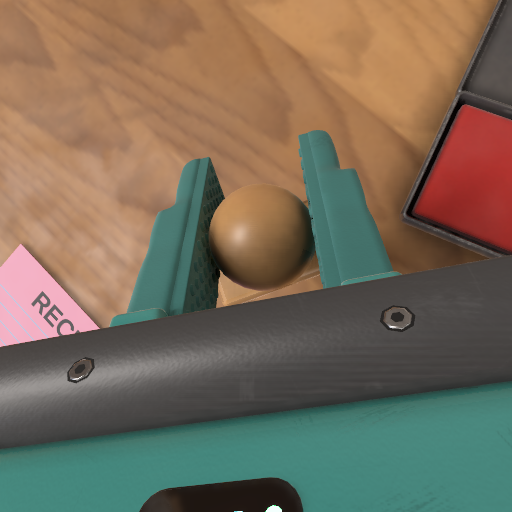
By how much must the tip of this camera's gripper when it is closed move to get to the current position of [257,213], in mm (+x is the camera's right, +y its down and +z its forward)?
(-1, 20, -40)

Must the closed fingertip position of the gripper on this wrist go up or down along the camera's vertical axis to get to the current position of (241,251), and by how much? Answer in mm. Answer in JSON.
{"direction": "down", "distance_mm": 30}

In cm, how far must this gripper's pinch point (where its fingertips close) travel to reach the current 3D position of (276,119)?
10.9

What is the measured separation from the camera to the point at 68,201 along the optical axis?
26.8 centimetres

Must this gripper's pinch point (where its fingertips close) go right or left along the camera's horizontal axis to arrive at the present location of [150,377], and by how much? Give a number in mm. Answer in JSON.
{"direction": "left", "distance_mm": 17}

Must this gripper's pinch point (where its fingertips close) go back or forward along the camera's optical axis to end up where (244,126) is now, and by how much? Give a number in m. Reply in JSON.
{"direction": "forward", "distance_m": 0.100}

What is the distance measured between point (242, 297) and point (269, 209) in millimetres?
66

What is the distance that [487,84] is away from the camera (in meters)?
0.223

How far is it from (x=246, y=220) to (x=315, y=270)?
63 millimetres

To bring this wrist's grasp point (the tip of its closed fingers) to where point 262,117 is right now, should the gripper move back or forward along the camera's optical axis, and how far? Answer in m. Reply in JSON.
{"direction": "forward", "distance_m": 0.098}

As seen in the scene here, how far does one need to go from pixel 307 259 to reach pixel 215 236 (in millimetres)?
26

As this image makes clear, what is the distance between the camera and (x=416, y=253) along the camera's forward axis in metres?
0.228

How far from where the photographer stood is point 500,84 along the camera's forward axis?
0.222m

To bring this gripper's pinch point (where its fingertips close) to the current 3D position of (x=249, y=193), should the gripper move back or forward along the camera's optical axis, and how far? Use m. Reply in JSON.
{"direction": "back", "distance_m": 0.036}

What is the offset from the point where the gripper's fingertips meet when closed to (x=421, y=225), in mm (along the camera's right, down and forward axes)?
(84, 15, 64)

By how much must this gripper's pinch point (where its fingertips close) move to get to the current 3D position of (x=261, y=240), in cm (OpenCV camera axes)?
(0.0, 2.7, -4.2)

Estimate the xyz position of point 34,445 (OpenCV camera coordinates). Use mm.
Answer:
(-33, 28, 61)

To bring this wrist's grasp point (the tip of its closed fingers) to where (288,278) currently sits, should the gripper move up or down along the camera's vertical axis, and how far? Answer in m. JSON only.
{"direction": "down", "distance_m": 0.037}

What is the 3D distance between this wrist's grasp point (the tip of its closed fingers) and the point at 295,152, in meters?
0.101

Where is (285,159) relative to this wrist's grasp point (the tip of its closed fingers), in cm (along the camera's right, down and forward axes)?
(1.6, -2.6, 9.4)
